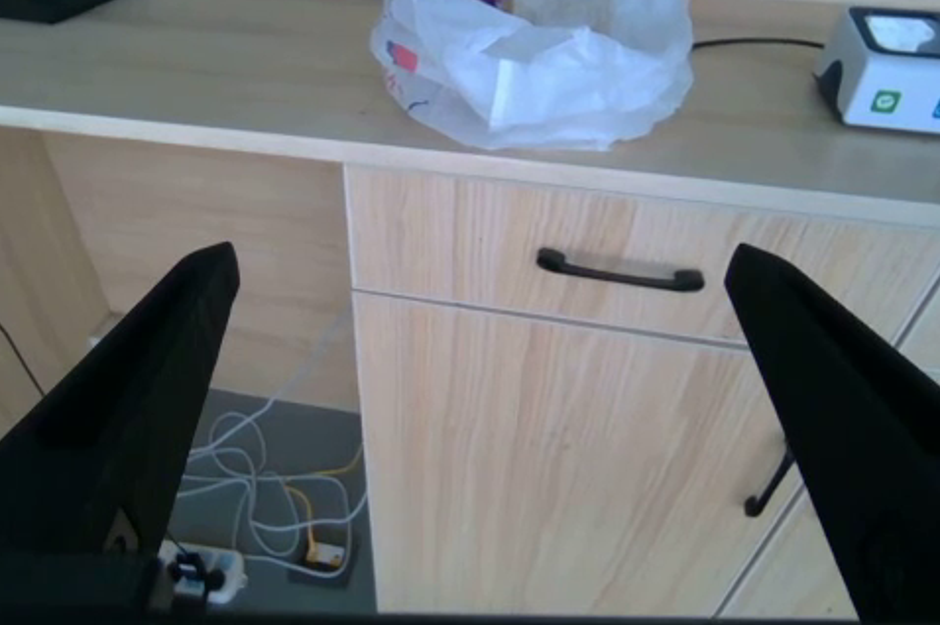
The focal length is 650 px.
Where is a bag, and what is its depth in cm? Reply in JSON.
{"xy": [561, 77], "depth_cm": 36.8}
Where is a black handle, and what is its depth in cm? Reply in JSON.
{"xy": [551, 260], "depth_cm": 46.3}
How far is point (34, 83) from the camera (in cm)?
50.9
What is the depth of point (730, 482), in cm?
58.8
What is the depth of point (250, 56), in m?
0.563
